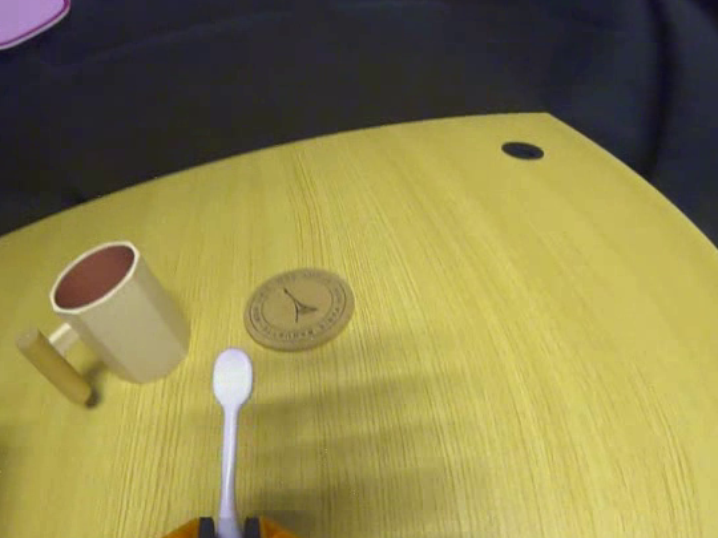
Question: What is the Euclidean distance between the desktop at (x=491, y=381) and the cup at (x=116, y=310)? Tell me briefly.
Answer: approx 25.9 centimeters

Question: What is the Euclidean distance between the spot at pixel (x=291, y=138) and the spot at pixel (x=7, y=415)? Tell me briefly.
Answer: approx 54.0 centimeters

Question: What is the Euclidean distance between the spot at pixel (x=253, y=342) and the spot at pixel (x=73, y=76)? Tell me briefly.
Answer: approx 43.2 centimeters

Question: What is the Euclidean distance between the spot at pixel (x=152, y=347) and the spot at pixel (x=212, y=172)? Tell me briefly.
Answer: approx 38.4 centimeters

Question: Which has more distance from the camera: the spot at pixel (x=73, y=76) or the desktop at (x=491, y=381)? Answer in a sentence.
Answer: The spot at pixel (x=73, y=76), it's more distant.

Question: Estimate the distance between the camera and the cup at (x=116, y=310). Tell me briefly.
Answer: 25.0 centimeters or so.

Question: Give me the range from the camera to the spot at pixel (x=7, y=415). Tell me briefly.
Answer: 27.8 centimeters.

